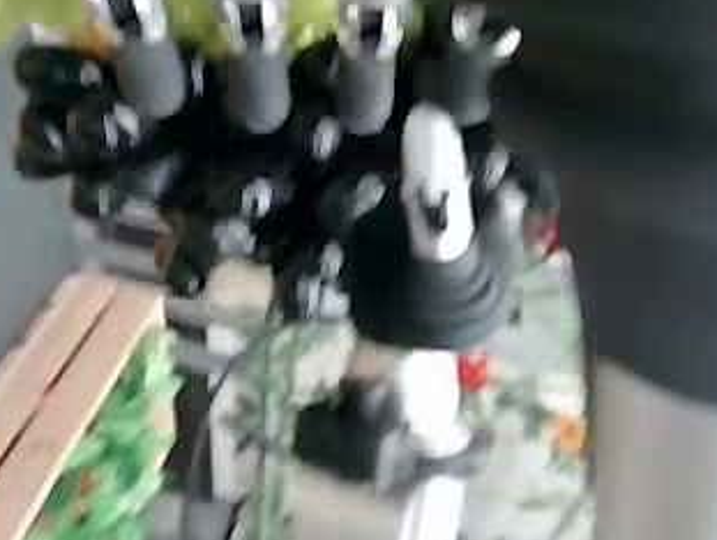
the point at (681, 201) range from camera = 0.069 m
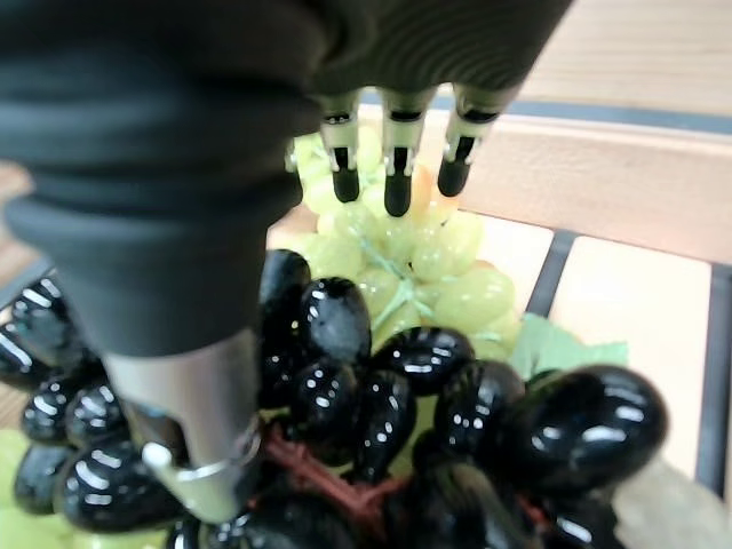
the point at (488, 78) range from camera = 0.090 m
